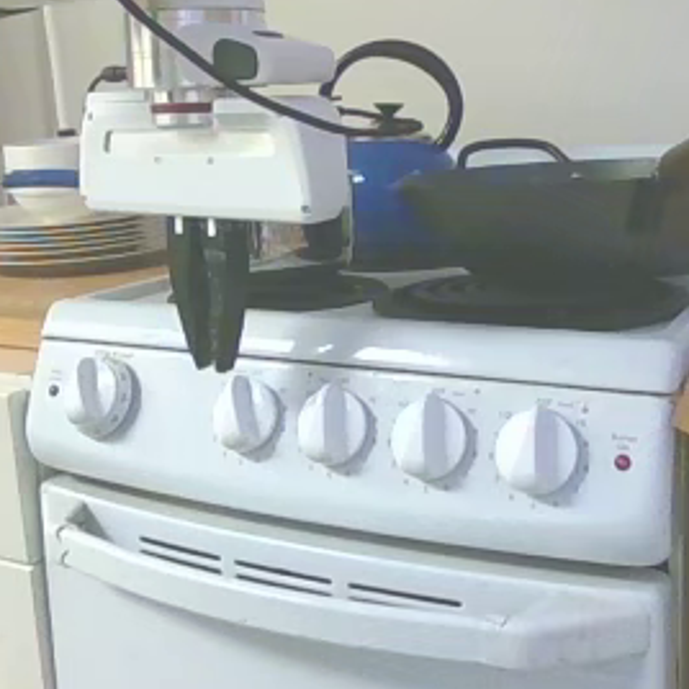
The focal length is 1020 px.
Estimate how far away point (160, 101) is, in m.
0.618
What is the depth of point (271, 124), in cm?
58.5
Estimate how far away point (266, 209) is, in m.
0.595
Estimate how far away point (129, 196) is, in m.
0.659
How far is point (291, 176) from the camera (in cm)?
58.0
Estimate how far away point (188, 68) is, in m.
0.589
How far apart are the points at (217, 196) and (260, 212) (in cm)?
3.4
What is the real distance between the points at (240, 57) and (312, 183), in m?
0.082
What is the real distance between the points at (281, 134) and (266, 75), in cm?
3.5
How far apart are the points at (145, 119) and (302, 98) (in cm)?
12.1
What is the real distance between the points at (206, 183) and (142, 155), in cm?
5.7
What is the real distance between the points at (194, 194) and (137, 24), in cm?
10.6
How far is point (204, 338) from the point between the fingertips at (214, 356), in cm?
1.8
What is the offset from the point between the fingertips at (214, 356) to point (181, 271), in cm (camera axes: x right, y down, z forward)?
-2.0, -5.5, -0.7
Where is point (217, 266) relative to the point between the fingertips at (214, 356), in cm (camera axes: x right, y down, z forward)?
0.5, -5.9, -2.6
